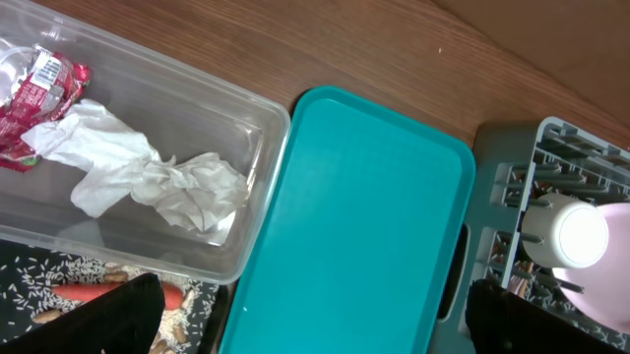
Q1. What's the planar correction from the current tool axis to the carrot @ column 73, row 291? (Unit: inches) Count right and up as positive.
A1. -10.4, -7.5

Q2. For the red wrapper @ column 55, row 83, what's the left/right correction for the gripper? (Unit: inches) Use signs: + is right.
A2. -9.7

Q3. the depth at the carrot @ column 73, row 291? (Unit: inches)
A3. 13.6

